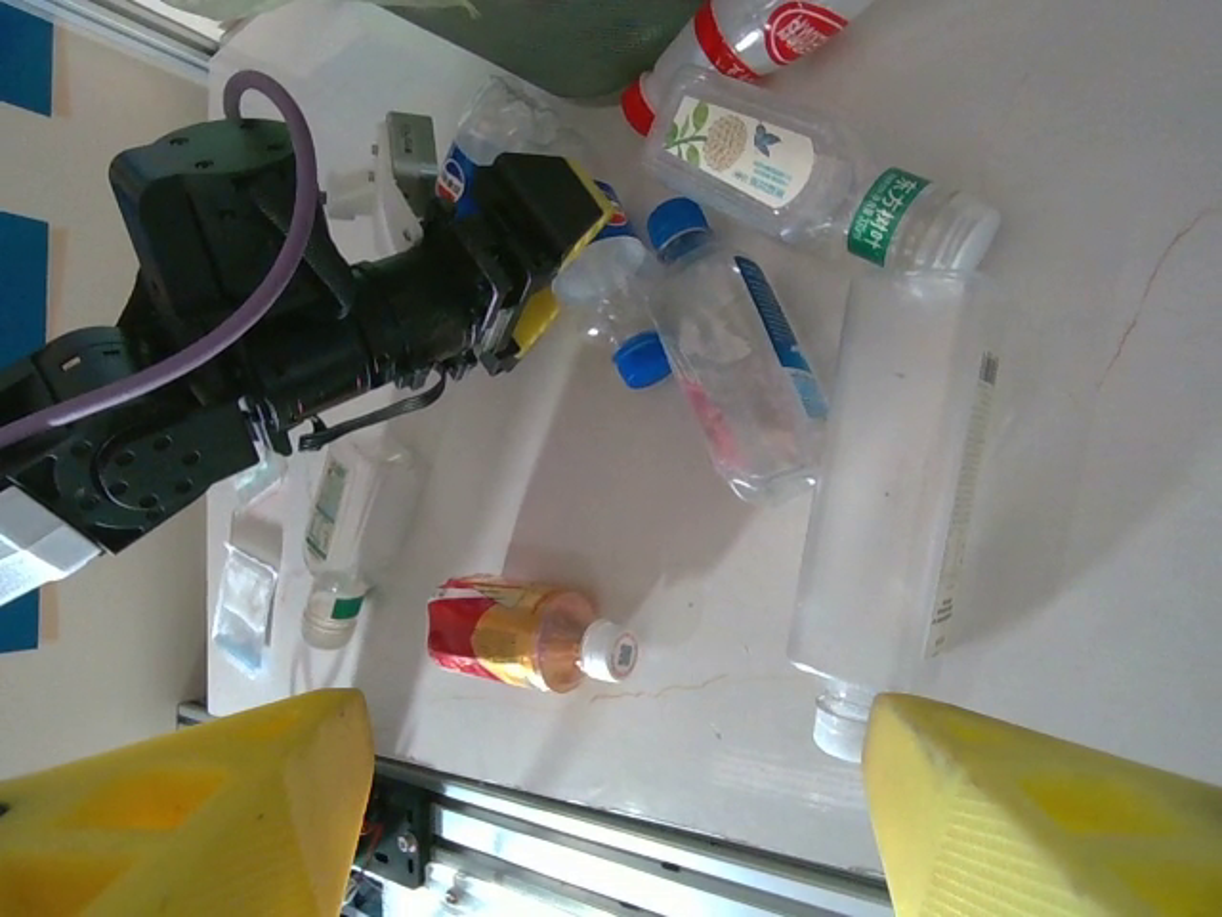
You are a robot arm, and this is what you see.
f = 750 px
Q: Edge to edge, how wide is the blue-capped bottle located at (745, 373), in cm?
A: ~6 cm
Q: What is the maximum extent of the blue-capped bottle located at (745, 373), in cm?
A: ~16 cm
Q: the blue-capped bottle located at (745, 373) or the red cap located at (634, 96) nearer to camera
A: The blue-capped bottle
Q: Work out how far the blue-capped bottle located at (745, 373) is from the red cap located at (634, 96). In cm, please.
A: ~18 cm
